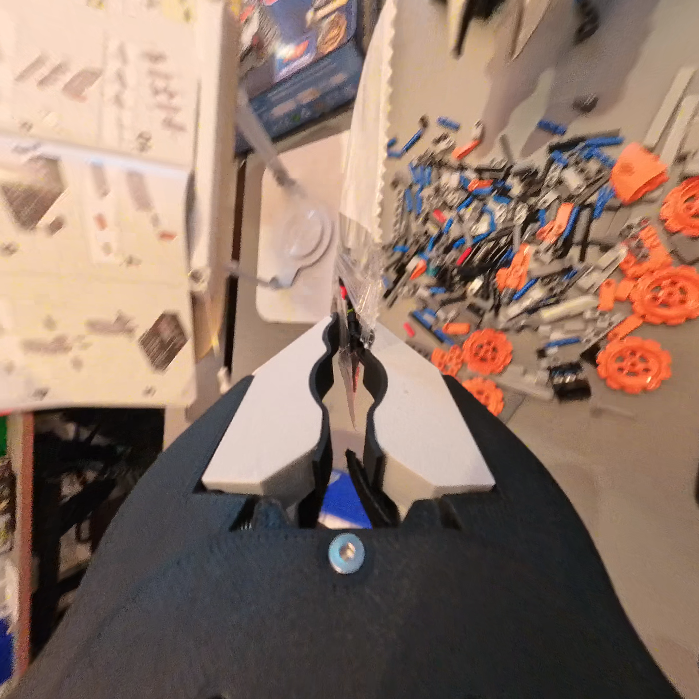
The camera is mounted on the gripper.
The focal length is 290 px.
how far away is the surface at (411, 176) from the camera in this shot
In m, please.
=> About 0.310 m
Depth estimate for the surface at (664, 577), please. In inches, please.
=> About 8.5 in
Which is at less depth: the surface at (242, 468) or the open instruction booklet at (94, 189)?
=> The surface at (242, 468)
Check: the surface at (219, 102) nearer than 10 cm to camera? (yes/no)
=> No
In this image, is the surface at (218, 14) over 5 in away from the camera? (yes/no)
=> Yes
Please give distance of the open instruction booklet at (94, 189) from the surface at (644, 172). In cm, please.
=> About 36.2 cm
